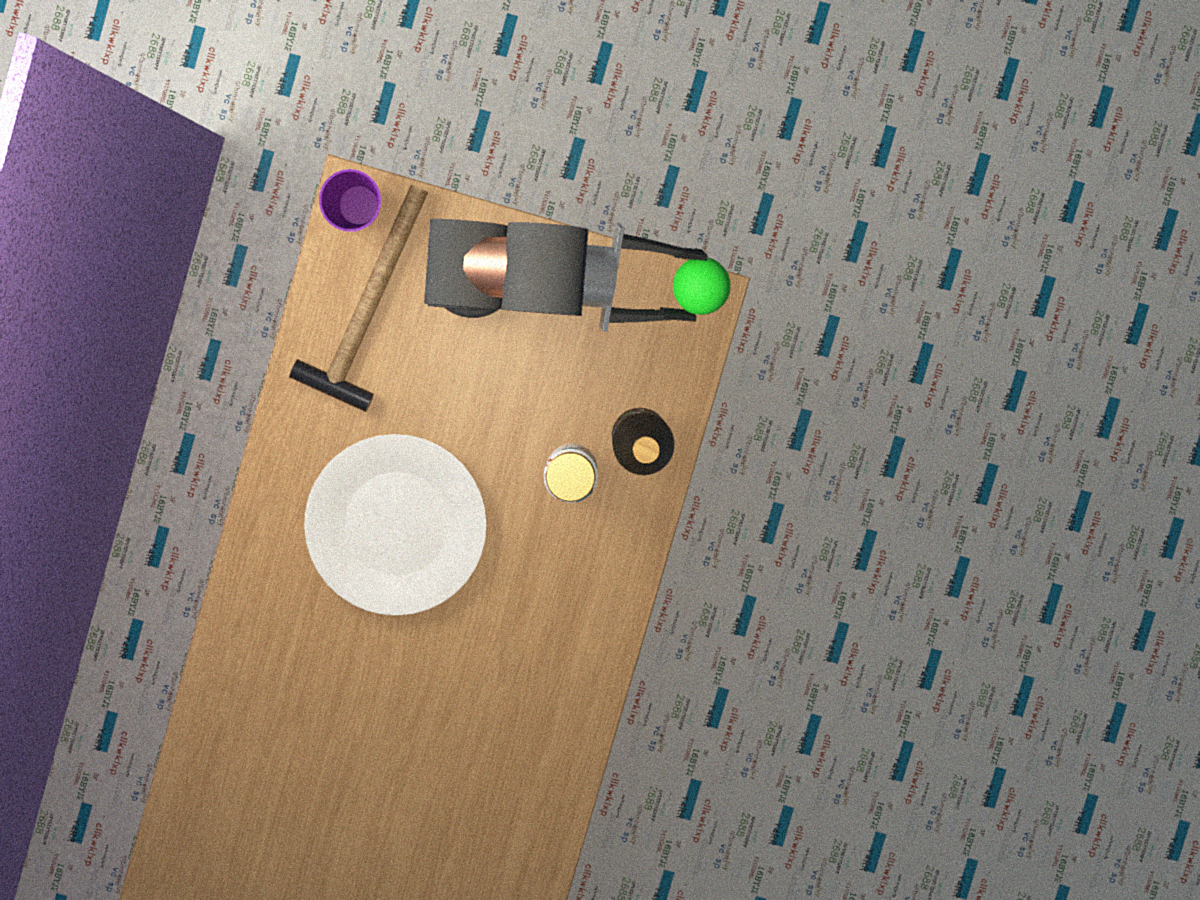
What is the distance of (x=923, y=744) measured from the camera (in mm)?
3120

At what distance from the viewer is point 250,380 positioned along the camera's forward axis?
308.0 centimetres

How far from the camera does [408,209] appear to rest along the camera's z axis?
242.8 centimetres

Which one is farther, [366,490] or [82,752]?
[82,752]

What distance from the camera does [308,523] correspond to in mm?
2459

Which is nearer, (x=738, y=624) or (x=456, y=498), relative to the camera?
(x=456, y=498)

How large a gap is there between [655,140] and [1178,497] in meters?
1.048

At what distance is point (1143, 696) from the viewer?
3116 mm

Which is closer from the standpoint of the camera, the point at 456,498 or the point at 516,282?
the point at 516,282

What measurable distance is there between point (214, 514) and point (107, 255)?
2.151ft

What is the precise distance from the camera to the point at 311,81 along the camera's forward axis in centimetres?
305.0

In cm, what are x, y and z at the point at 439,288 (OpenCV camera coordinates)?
(-17.6, -17.7, 204.4)

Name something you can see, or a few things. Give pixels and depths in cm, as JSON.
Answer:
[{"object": "plate", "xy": [395, 524], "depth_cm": 247.5}, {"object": "cup", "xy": [350, 200], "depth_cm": 244.9}]

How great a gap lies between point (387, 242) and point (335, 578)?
44.7 cm

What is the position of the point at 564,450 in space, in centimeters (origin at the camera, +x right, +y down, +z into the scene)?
(-4.5, 0.1, 234.8)

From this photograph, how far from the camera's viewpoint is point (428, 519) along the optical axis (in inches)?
97.43

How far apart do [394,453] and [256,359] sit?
0.701 meters

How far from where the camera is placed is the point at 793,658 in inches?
122.47
